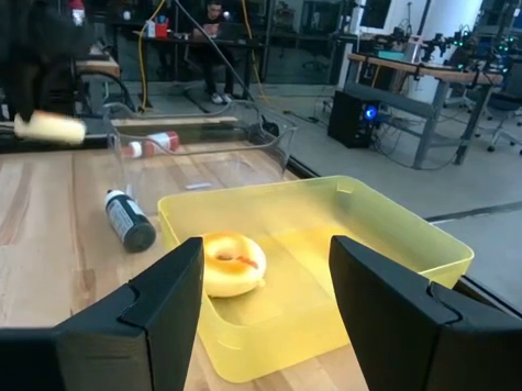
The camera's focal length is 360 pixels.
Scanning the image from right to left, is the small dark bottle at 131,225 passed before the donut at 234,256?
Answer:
no
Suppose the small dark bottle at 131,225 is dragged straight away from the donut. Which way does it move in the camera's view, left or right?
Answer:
left
